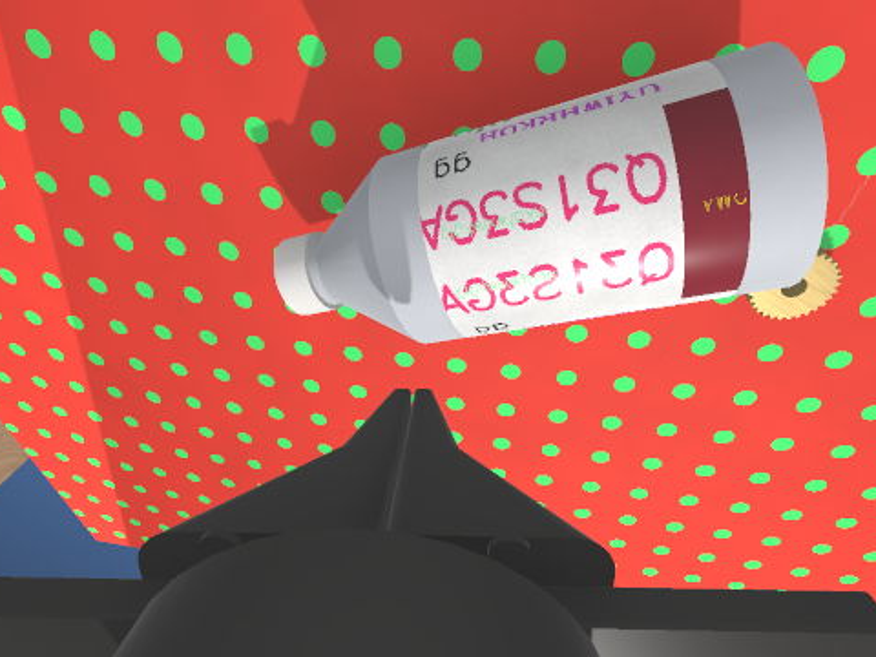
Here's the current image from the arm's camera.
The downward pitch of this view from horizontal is 53°.
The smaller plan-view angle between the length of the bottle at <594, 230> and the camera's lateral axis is 18°.
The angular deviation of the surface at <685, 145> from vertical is 48°.
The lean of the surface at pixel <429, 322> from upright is 70°.
